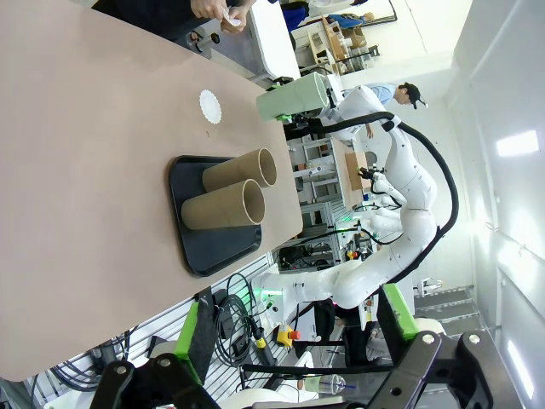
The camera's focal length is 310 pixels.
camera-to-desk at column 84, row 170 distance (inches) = 16.4
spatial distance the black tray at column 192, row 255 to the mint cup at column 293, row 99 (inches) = 16.6
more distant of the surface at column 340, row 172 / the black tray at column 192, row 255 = surface at column 340, row 172
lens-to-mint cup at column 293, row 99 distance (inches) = 27.4
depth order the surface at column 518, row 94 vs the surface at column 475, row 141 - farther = surface at column 475, row 141
